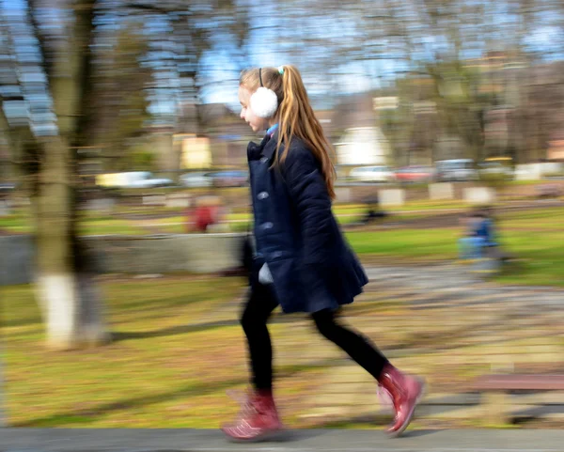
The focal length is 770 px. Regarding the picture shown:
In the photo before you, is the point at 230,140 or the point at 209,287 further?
the point at 209,287

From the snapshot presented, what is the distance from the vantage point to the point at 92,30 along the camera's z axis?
645 centimetres

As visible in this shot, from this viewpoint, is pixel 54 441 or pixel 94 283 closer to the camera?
pixel 54 441

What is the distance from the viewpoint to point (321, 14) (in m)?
11.6

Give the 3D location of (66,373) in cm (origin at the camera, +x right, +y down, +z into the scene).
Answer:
(-166, 114, 591)

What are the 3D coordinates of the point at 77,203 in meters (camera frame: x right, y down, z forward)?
(-1.77, -0.20, 6.66)

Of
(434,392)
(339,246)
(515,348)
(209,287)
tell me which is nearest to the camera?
(339,246)

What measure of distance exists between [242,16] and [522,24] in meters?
6.25

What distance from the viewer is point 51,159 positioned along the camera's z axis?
654 centimetres

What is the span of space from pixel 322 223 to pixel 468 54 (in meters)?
10.4

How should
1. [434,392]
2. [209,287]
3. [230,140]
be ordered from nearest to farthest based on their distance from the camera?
[434,392] < [230,140] < [209,287]

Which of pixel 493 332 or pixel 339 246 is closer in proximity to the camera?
pixel 339 246

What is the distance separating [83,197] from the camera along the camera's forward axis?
267 inches

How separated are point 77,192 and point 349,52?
717 cm

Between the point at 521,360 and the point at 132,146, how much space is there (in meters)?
3.91

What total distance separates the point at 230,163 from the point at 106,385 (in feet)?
15.9

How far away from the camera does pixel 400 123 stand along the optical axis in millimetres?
16844

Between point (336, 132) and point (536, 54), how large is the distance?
3671 millimetres

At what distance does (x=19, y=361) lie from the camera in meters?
6.52

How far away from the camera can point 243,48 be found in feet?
26.7

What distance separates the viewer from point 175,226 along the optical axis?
21.2 m

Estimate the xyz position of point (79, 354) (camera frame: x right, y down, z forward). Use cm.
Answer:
(-174, 111, 659)

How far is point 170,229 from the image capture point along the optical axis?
20719mm
